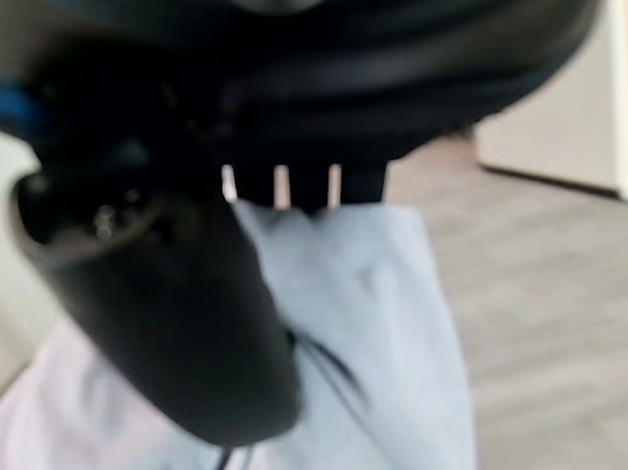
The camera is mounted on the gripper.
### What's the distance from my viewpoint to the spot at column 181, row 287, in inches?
2.4 inches

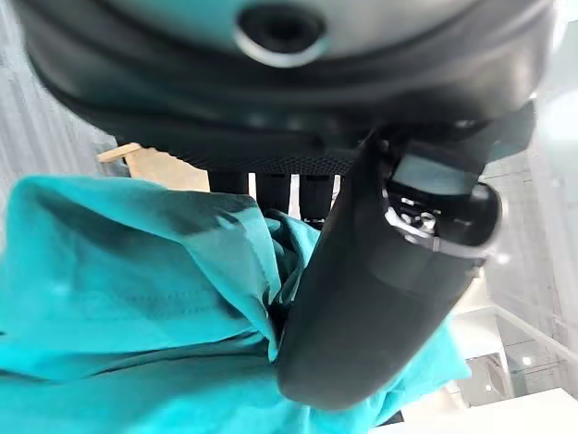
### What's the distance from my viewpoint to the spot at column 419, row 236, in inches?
2.3 inches

